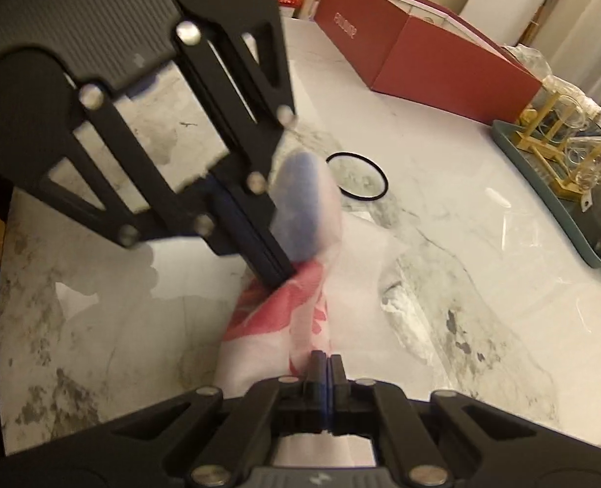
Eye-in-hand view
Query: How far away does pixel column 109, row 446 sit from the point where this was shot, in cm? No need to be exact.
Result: 6 cm, roughly.
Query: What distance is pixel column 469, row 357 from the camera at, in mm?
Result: About 209 mm.
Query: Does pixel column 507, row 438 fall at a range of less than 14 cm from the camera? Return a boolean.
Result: True
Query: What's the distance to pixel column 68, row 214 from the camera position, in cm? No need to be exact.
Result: I'd estimate 11 cm.
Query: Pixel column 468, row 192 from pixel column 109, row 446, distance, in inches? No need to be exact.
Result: Straight line: 14 in.
